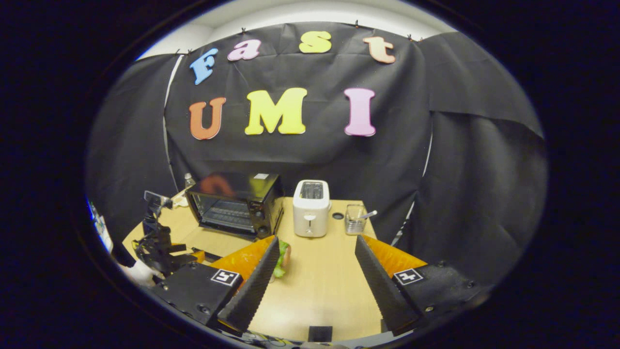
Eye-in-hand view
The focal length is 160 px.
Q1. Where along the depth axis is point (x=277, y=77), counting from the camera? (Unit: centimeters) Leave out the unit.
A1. 69

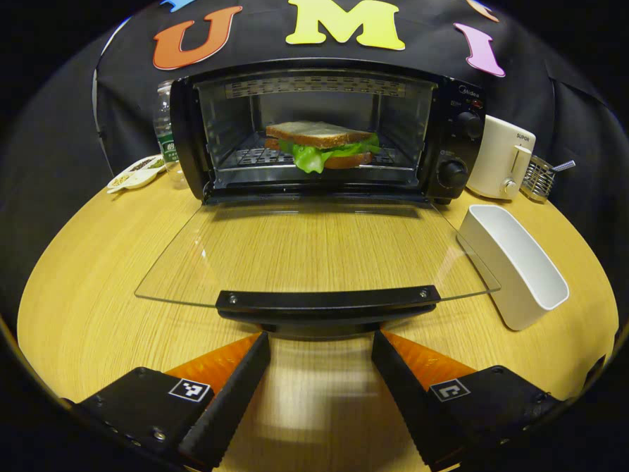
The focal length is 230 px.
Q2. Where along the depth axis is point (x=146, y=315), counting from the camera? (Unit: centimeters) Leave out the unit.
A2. 15

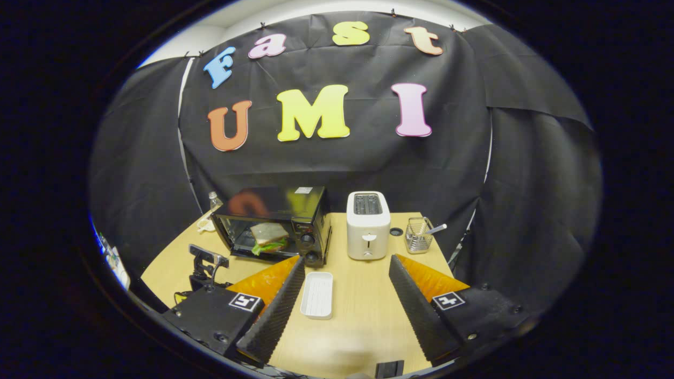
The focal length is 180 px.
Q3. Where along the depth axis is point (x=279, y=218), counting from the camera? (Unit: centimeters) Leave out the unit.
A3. 41

